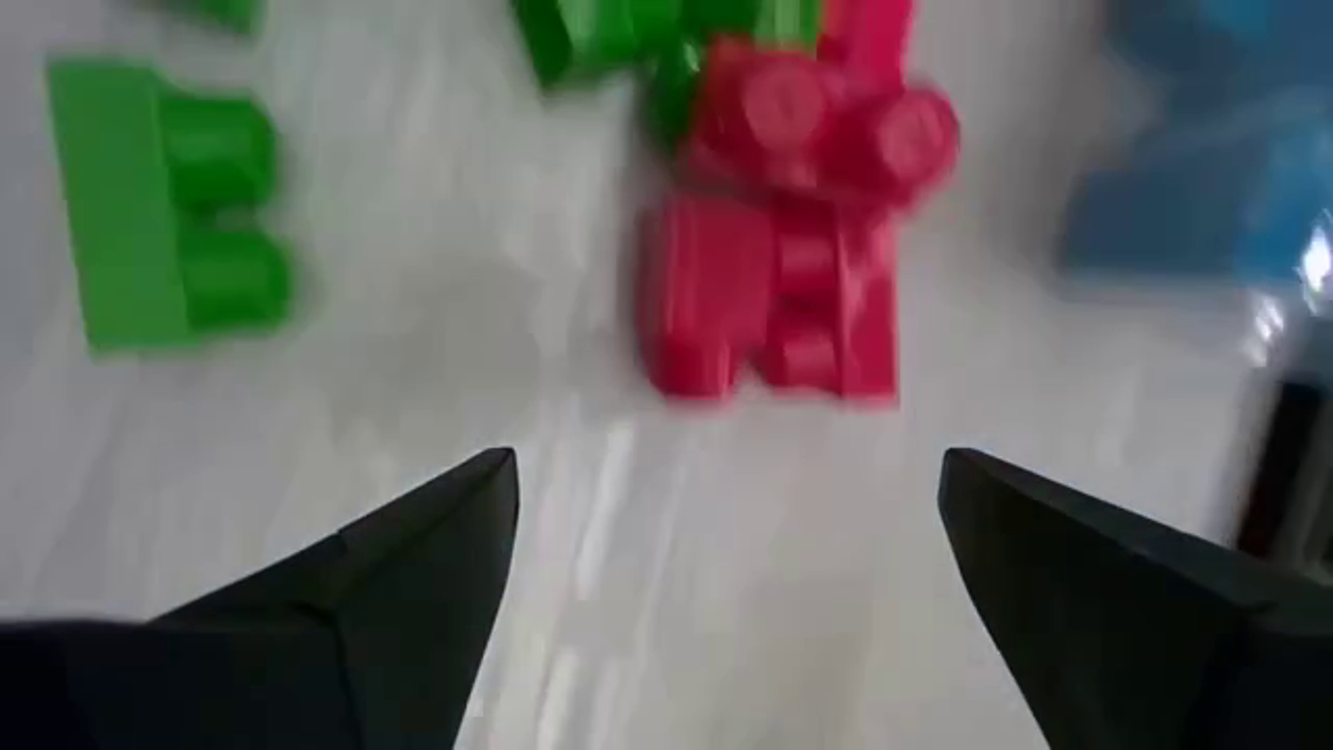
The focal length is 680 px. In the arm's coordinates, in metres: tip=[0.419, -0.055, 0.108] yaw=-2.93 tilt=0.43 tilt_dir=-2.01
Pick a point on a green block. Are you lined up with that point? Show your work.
Green block: pixel (163, 198)
Where the gripper would land: (603, 427)
Gap right in the image ≈ -0.106 m
Gap up in the image ≈ 0.058 m
Image right, in the arm's axes = (cos(yaw), sin(yaw)) = (cos(-2.93), sin(-2.93)) = (-0.978, -0.210)
Image up, in the arm's axes = (-sin(yaw), cos(yaw)) = (0.210, -0.978)
Move = gap right · image right + gap up · image up = -0.106 · (-0.978, -0.210) + 0.058 · (0.210, -0.978) = (0.116, -0.034) m
Target = tip + move = (0.419, -0.055) + (0.116, -0.034) = (0.535, -0.089) m
Length of the move = √(0.116² + (-0.034)²) = 0.121 m
Lined up (within 0.02 m)? 0.121 ≥ 0.02, so no
